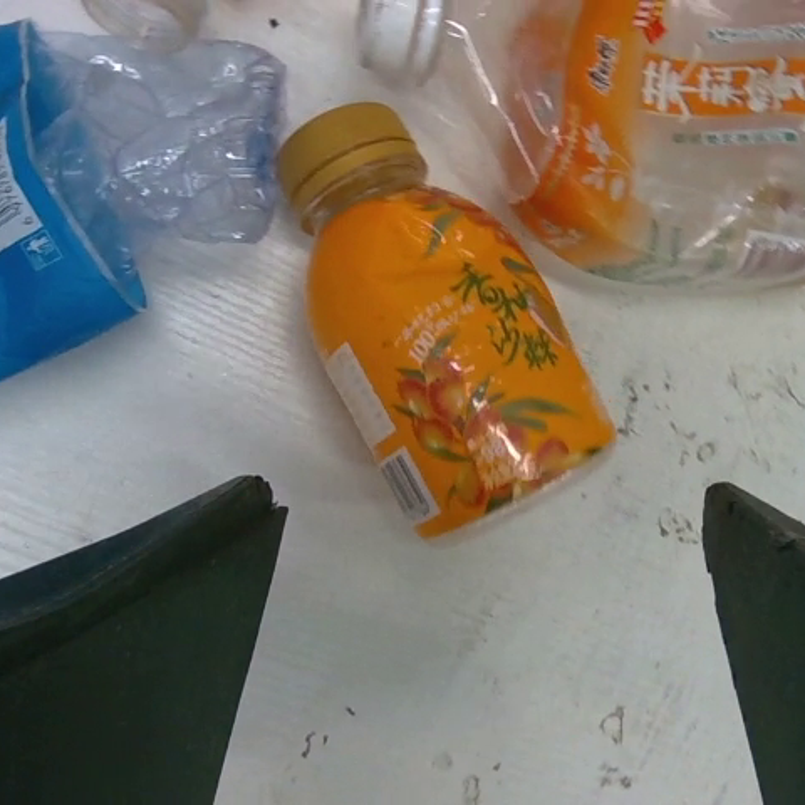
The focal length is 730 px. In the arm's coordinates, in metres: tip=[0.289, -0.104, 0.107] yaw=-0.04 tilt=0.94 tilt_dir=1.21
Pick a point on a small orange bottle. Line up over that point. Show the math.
Small orange bottle: pixel (453, 364)
Where the gripper would land: (441, 479)
Offset right in the picture ~ 0.003 m
Offset up in the picture ~ 0.028 m
Picture right, in the arm's axes = (cos(yaw), sin(yaw)) = (cos(-0.04), sin(-0.04)) = (0.999, -0.040)
Picture up, in the arm's axes = (-sin(yaw), cos(yaw)) = (0.040, 0.999)
Move = offset right * picture right + offset up * picture up = 0.003 * (0.999, -0.040) + 0.028 * (0.040, 0.999) = (0.004, 0.028) m
New position = tip + move = (0.289, -0.104) + (0.004, 0.028) = (0.293, -0.076) m
Distance to move = sqrt(0.004**2 + 0.028**2) = 0.028 m
Lined up before moving (within 0.02 m)? 0.028 >= 0.02, so no
